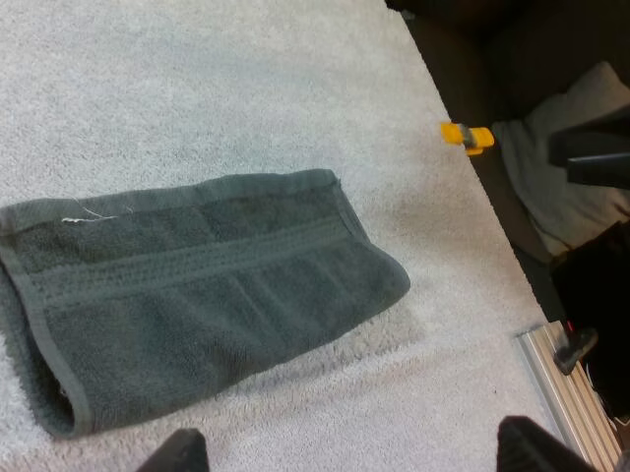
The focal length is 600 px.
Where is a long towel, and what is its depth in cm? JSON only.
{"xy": [192, 285], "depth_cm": 37.6}
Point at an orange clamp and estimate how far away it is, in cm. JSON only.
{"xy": [465, 134], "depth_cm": 72.3}
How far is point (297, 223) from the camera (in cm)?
48.0
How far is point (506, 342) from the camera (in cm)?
60.0
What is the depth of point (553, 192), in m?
1.145
